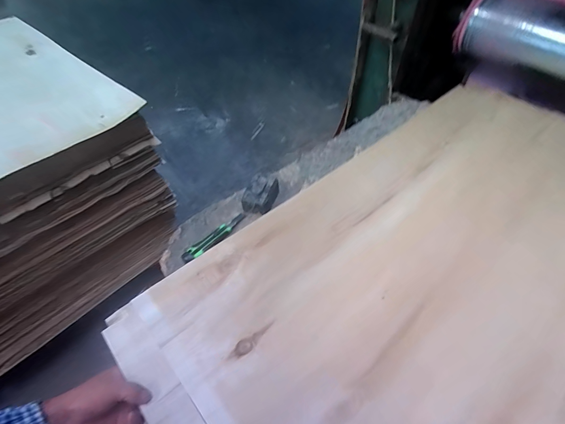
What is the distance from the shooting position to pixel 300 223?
665 millimetres

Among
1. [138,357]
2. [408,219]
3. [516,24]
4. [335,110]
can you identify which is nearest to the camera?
[138,357]

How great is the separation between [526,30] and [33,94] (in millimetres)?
1614

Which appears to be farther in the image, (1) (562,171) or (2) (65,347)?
(2) (65,347)

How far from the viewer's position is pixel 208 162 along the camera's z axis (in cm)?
196.5

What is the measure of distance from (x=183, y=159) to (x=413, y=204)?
5.028ft

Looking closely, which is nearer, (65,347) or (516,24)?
(516,24)

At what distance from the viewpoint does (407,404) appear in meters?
0.449

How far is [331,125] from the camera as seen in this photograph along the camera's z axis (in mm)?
2332

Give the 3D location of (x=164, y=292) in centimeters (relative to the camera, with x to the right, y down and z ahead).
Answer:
(-19.8, 13.5, 52.3)

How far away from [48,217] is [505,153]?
1.318m

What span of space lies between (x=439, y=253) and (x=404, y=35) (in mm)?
835

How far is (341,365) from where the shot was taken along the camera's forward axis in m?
0.483

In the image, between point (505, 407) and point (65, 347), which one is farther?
point (65, 347)

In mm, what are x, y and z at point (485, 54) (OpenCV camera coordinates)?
(698, -542, 1073)

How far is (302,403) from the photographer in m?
0.438

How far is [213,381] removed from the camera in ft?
1.449

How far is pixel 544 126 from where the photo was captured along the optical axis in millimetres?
885

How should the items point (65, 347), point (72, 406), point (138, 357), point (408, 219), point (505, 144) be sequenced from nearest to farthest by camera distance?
point (72, 406) < point (138, 357) < point (408, 219) < point (505, 144) < point (65, 347)

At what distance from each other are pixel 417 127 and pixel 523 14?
1.606 feet

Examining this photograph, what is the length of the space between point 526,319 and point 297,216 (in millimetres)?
452

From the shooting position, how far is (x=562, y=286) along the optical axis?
1.912ft

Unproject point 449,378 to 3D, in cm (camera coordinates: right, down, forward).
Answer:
(25.7, 25.6, 47.9)
